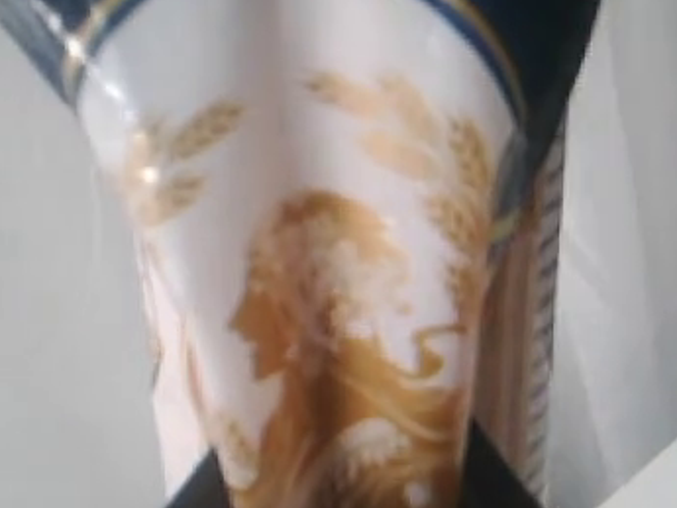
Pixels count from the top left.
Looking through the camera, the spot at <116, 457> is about 54.6 cm away.
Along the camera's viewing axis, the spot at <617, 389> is 81.5 cm out.
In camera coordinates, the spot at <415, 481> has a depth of 8.9 cm.
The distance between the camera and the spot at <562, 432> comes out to 79.0 cm.
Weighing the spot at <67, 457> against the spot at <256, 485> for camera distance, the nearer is the spot at <256, 485>.
